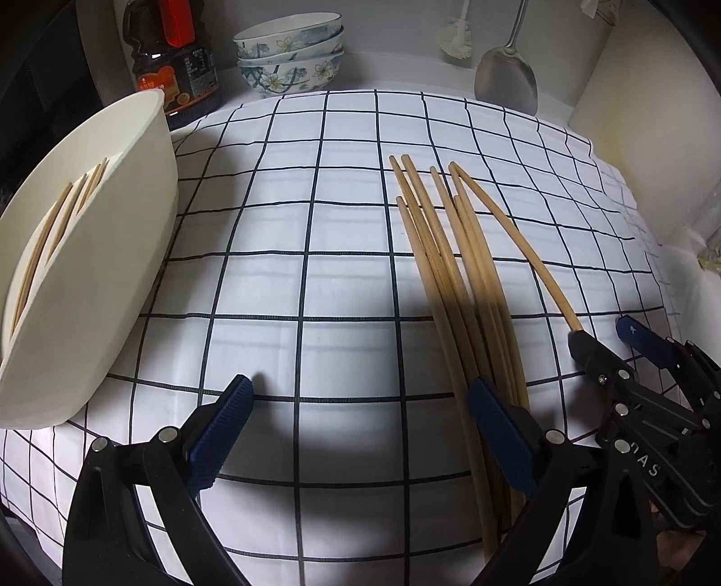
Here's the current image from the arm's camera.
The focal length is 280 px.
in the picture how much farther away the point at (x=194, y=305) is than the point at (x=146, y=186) 3.4 cm.
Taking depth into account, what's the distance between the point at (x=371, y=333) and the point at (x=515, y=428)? 7.9 cm.
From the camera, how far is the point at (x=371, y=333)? 13.2 cm.
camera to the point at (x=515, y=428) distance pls 7.2 cm.
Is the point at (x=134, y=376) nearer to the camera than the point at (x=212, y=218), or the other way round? The point at (x=134, y=376).
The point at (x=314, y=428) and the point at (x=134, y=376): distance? 10.5 cm.
